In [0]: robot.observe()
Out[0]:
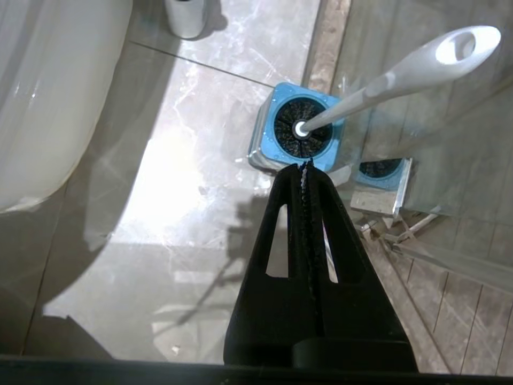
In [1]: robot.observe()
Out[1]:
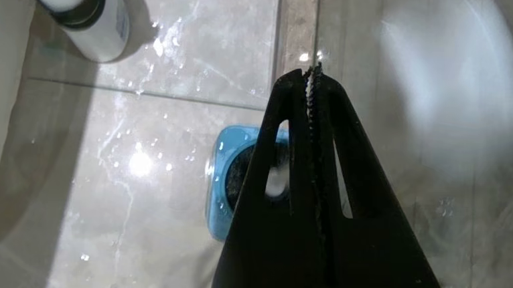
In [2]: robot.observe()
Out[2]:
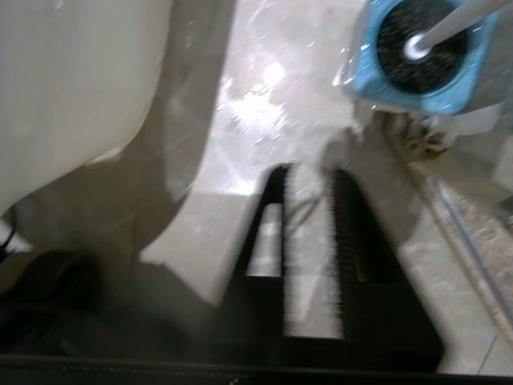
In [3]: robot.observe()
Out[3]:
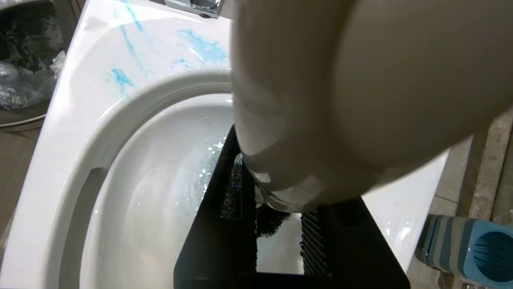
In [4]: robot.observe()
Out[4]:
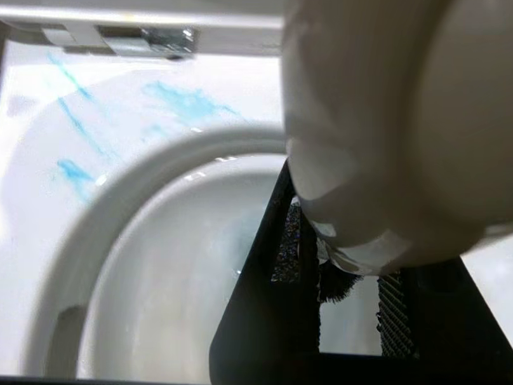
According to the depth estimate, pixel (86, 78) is 0.311 m from the camera.
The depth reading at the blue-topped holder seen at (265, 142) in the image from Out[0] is 0.426 m.
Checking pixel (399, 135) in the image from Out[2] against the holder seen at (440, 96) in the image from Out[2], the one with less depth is the holder seen at (440, 96) in the image from Out[2].
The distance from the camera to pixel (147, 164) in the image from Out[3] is 0.393 m.
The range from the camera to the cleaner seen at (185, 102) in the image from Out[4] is 0.295 m.
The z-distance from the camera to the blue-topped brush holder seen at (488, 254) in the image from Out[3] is 0.545 m.
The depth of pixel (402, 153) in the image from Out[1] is 0.551 m.
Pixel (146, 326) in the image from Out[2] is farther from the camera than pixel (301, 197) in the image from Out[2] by 0.078 m.
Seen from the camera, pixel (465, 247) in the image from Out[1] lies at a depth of 0.547 m.
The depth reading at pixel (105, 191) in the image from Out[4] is 0.296 m.
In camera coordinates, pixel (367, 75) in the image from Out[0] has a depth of 0.592 m.
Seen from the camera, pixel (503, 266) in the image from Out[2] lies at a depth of 0.481 m.
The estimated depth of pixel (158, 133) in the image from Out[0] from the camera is 0.562 m.
